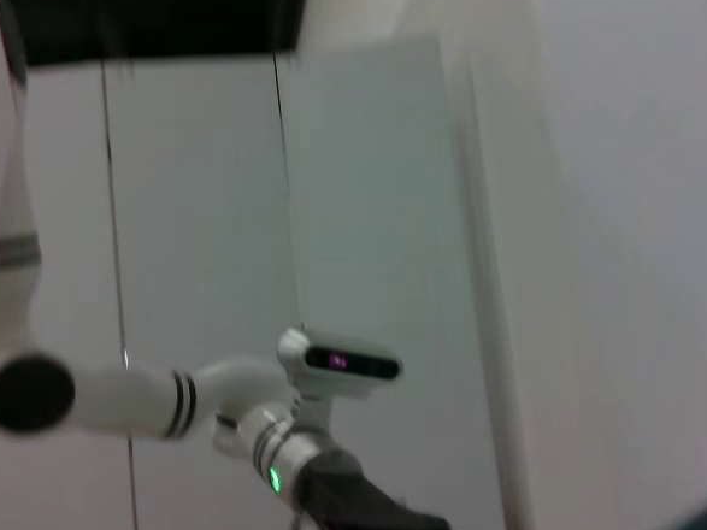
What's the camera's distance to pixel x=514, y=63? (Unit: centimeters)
127.4 cm from the camera.

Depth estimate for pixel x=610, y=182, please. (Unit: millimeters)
1003 mm.

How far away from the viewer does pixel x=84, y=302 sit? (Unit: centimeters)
Roughly 155.6 cm.

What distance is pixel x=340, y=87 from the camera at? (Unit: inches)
63.0 in, roughly.

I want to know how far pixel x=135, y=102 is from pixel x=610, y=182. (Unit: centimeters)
~106.8 cm

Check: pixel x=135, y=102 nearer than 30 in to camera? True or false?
False

